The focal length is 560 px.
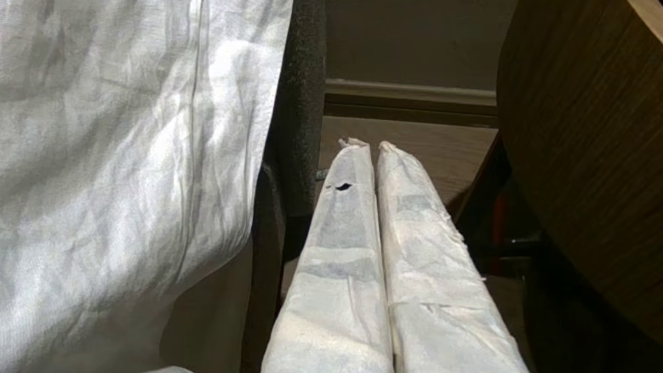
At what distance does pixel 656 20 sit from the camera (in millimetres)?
226

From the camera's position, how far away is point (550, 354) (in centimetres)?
84.5

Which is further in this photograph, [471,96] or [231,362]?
[471,96]

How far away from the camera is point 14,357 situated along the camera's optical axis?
0.147 metres

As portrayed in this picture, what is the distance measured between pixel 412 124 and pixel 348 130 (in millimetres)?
140

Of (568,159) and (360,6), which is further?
(360,6)

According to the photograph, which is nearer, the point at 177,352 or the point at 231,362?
the point at 177,352

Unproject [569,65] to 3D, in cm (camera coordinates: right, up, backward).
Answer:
(12.4, 6.3, -28.9)

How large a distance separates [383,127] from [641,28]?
0.895 meters

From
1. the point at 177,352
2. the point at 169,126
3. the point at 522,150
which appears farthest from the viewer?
the point at 522,150

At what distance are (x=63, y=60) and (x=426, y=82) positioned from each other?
910 millimetres

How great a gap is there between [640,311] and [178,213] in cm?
27.8

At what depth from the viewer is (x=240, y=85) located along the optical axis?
0.244 m

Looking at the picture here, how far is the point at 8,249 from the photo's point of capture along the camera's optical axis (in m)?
0.154

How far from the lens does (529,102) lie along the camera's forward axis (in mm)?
346

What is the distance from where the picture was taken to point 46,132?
16.9 centimetres

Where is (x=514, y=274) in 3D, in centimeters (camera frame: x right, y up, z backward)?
(32.6, -15.7, -98.4)

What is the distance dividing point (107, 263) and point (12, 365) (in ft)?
0.133

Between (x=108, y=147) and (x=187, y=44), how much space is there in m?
0.061

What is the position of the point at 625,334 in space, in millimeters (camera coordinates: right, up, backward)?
(389, -195, -729)

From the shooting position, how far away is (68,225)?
0.566ft

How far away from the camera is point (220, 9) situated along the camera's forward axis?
240mm

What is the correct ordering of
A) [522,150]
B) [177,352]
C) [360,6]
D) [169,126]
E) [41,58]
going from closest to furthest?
[41,58] < [169,126] < [177,352] < [522,150] < [360,6]
